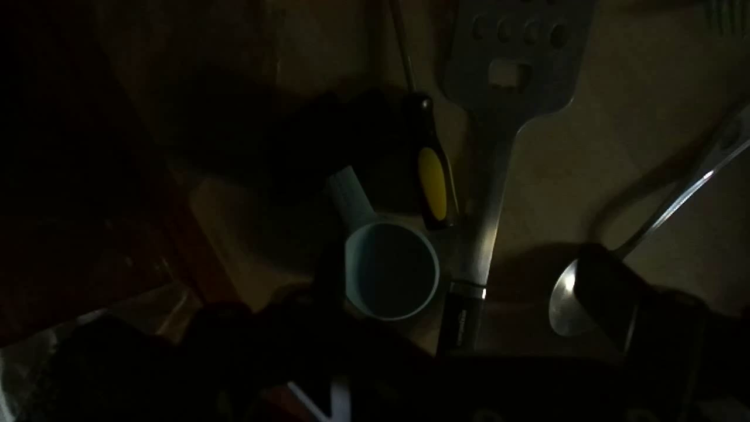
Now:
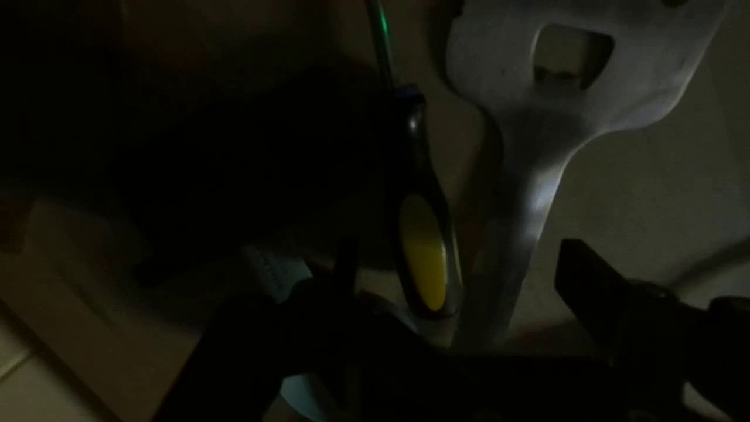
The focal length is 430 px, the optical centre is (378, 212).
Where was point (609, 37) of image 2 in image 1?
[530, 66]
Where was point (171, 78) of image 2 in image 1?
[295, 100]
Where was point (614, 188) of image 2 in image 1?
[549, 151]
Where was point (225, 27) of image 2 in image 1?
[328, 72]
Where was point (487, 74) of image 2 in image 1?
[466, 88]
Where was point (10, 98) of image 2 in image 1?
[206, 116]
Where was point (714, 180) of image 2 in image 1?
[607, 143]
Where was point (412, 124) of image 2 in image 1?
[424, 104]
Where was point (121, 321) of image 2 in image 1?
[238, 262]
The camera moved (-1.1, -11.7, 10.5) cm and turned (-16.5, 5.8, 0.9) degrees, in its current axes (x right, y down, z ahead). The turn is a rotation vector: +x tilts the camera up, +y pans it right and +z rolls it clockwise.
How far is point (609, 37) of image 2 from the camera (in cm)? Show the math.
Match in image 1: (530, 66)
Lens distortion: small
Without the rotation = (530, 66) rotated by (16.5, -5.8, -0.9) degrees = (498, -86)
Parallax in y = -86 - 37 = -123 px
Pixels from centre = -86 - 212 = -298 px
Depth = (focal length * move down - pixels from centre * move ahead) / parallax = (430 * (-11.7) - (-298) * 10.5) / (-123) = (-5031 - (-3129)) / (-123) = -1902 / (-123) = 15.5 cm
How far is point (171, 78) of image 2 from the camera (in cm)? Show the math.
Match in image 1: (295, 100)
Lens distortion: small
Without the rotation = (295, 100) rotated by (16.5, -5.8, -0.9) degrees = (231, -51)
Parallax in y = -51 - 78 = -129 px
Pixels from centre = -51 - 212 = -263 px
Depth = (focal length * move down - pixels from centre * move ahead) / parallax = (430 * (-11.7) - (-263) * 10.5) / (-129) = (-5031 - (-2761.5)) / (-129) = -2269.5 / (-129) = 17.6 cm
